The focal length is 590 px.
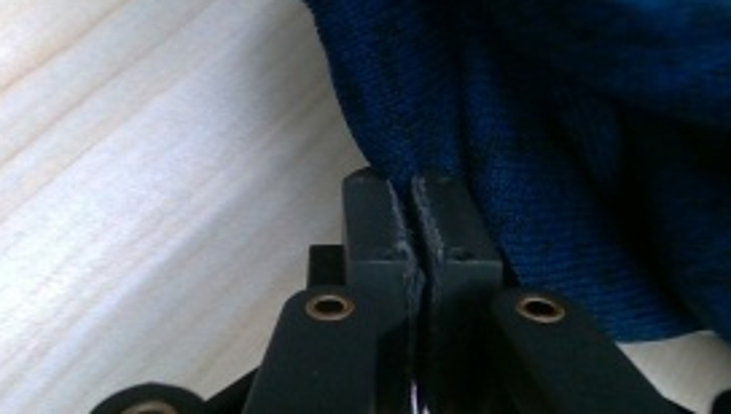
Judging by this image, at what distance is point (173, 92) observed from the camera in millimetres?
142

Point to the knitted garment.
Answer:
[651,57]

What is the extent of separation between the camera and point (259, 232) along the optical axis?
138mm

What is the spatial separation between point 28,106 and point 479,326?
0.119 meters

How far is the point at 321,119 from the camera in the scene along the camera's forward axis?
0.145 meters

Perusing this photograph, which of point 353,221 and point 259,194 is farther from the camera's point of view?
point 259,194

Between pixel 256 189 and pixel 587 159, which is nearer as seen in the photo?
pixel 587 159

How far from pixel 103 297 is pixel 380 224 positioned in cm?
7.6

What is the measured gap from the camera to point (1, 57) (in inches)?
5.44

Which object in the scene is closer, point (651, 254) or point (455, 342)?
point (455, 342)

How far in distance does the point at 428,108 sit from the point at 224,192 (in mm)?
56

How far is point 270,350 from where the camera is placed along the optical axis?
0.216 feet

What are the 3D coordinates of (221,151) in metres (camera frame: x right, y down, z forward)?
(-0.035, -0.013, 0.140)

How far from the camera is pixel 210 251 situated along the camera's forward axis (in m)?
0.136

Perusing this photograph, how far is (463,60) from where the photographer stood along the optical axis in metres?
0.114

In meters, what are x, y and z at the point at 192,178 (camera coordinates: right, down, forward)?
(-0.042, -0.007, 0.138)

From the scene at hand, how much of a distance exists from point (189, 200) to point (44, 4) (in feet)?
0.209

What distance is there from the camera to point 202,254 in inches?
5.33
